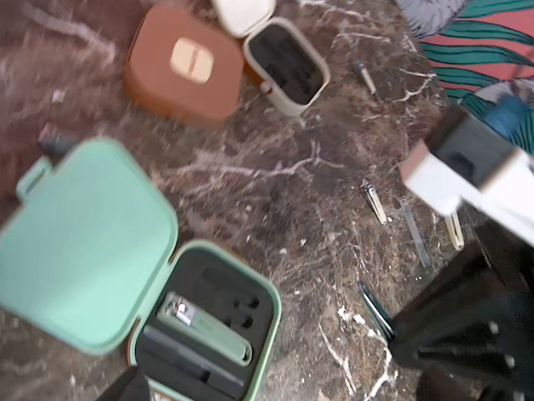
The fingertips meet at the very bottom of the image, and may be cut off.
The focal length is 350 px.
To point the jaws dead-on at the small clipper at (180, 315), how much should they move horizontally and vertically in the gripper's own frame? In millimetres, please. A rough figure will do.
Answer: Left by 77 mm; down by 118 mm.
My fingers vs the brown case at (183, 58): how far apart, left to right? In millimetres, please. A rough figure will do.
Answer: Left by 96 mm.
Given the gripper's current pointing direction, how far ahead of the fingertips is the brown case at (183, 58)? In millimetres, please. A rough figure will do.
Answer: About 301 mm.
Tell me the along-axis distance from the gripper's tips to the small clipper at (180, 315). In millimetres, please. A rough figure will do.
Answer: About 135 mm.
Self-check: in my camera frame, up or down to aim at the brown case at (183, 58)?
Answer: Up.
